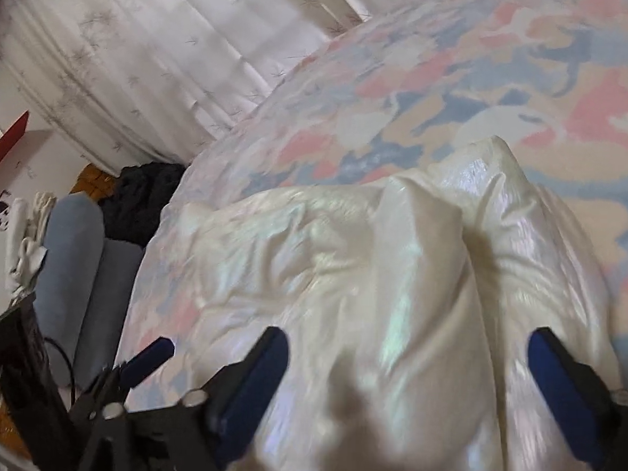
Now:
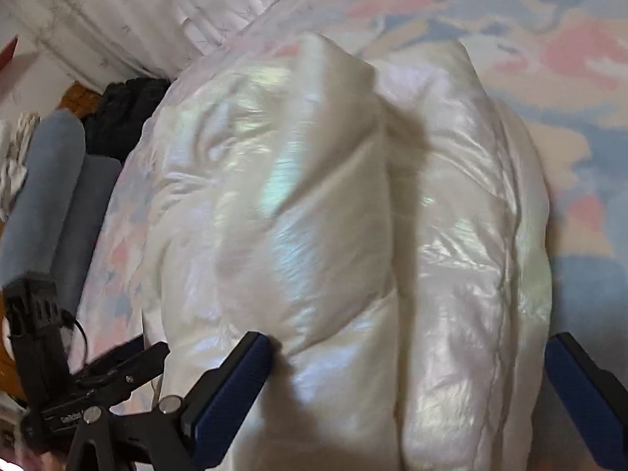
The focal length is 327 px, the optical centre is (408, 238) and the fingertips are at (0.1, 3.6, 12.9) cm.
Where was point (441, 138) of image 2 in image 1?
[508, 262]
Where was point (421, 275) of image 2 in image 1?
[507, 399]
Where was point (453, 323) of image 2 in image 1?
[539, 442]
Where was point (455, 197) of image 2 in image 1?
[530, 321]
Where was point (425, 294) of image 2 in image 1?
[512, 416]
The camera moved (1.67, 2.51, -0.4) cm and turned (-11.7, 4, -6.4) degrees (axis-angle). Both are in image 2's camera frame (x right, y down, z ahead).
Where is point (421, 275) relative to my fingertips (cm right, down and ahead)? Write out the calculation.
Match in image 1: (507, 399)
Lens distortion: too large to triangulate
Depth by eye ~ 12.3 cm
Right of the camera = (x - centre x) * depth / focal length = (421 - 408) * 12.3 / 327 = 0.5 cm
Down from the camera = (y - centre y) * depth / focal length = (275 - 238) * 12.3 / 327 = 1.4 cm
Offset = (right, down, depth) - fingertips = (0.5, 1.4, 12.3) - (0.1, 3.6, 12.9) = (0.4, -2.2, -0.6) cm
Between the fingers? no
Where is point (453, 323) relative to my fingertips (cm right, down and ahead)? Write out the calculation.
Match in image 1: (539, 442)
Lens distortion: too large to triangulate
Depth by eye ~ 11.2 cm
Right of the camera = (x - centre x) * depth / focal length = (453 - 408) * 11.2 / 327 = 1.5 cm
Down from the camera = (y - centre y) * depth / focal length = (323 - 238) * 11.2 / 327 = 2.9 cm
Offset = (right, down, depth) - fingertips = (1.5, 2.9, 11.2) - (0.1, 3.6, 12.9) = (1.4, -0.7, -1.7) cm
Between the fingers? maybe
